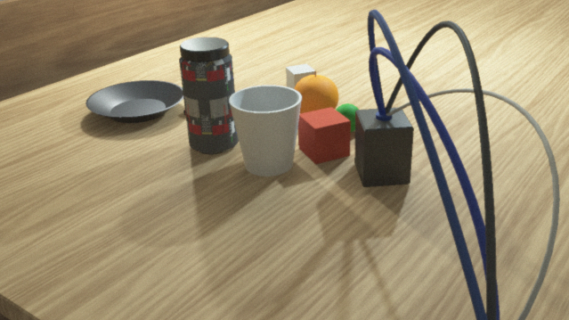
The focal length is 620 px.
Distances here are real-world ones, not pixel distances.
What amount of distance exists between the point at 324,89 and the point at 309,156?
0.426 ft

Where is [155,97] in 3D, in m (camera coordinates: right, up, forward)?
(-0.213, 0.103, 1.043)

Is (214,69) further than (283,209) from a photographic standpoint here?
Yes

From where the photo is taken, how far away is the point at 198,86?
0.82m

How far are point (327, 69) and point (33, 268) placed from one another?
2.177 feet

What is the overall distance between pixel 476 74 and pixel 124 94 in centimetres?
68.2

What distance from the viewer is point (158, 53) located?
1.26m

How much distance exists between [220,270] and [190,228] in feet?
0.29

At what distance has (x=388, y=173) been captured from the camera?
2.507ft

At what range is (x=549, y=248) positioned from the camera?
0.42 metres

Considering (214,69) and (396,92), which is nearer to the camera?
(396,92)

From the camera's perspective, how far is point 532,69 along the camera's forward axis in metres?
1.12

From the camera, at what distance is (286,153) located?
797 millimetres

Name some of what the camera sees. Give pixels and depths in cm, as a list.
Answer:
- jar (208, 94): 81.9 cm
- block (324, 135): 81.6 cm
- cup (267, 128): 76.4 cm
- plate (135, 100): 104.0 cm

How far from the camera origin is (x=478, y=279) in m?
0.61

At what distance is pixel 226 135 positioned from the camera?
855mm

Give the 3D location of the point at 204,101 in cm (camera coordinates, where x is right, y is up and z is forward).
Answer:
(-10.5, 7.7, 82.4)
